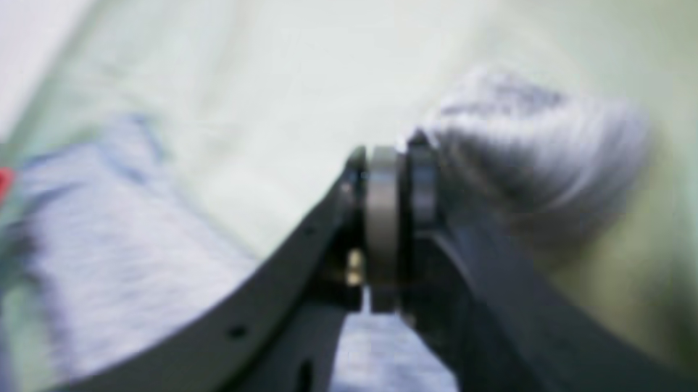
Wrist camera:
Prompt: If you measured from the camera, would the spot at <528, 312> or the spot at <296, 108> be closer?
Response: The spot at <528, 312>.

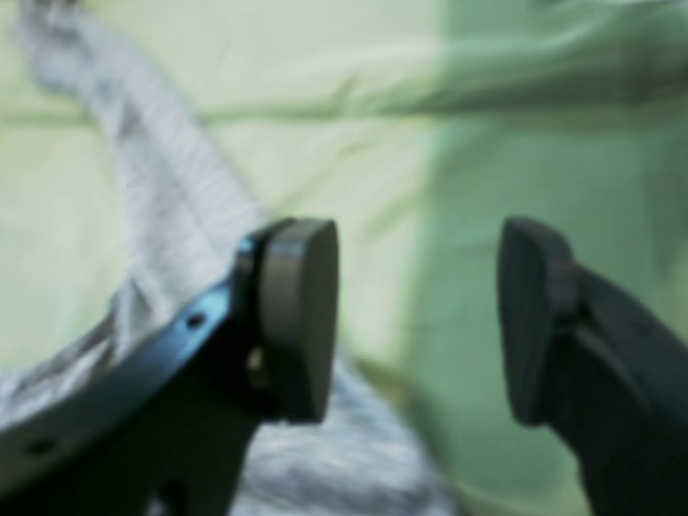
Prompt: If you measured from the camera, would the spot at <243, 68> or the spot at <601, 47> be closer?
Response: The spot at <601, 47>.

